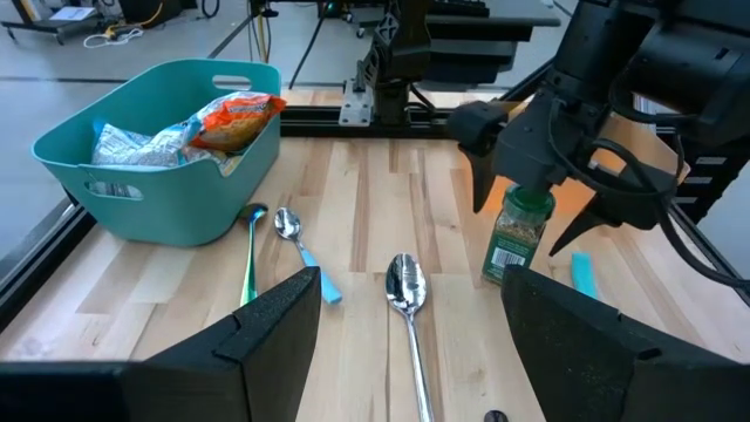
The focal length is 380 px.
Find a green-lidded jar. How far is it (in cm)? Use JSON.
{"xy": [527, 205], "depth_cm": 32.8}
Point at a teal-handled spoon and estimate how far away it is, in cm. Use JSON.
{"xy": [253, 211], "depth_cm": 46.0}
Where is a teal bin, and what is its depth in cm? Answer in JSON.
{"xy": [183, 215], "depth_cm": 38.8}
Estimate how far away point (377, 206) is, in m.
0.489
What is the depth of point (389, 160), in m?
0.569
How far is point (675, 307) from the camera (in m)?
0.374
